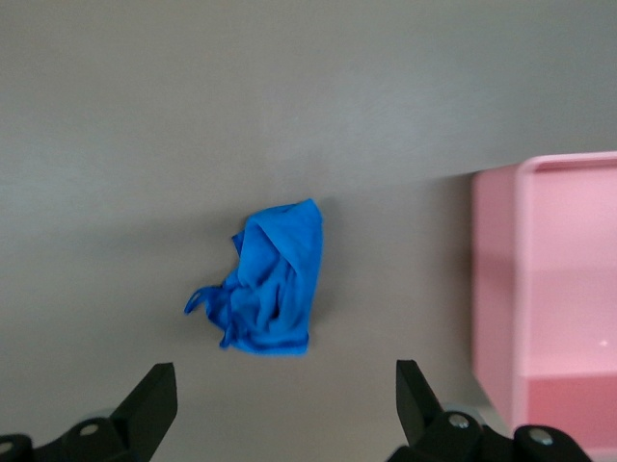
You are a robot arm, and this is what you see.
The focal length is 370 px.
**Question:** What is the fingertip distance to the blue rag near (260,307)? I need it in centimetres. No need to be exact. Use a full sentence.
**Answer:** Measured from the fingertips, the blue rag near (260,307) is 18 cm away.

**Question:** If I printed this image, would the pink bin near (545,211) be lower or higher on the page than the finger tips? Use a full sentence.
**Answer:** The pink bin near (545,211) is higher in the image.

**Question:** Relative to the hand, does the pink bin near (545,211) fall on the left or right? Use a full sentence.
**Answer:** Relative to the gripper, the pink bin near (545,211) is on the right.

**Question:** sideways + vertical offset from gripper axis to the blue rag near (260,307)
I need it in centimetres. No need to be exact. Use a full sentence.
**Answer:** The alignment correction needed for the blue rag near (260,307) in the gripper frame is 3 cm to the left and 3 cm down.

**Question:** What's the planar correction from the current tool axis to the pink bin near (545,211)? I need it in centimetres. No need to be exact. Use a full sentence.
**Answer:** The alignment correction needed for the pink bin near (545,211) in the gripper's frame is 23 cm to the right and 6 cm up.

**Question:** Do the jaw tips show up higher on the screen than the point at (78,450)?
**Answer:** Yes.

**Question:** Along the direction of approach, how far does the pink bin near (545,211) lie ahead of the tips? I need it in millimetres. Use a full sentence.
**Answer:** The axial distance from the jaws to the pink bin near (545,211) is 189 mm.

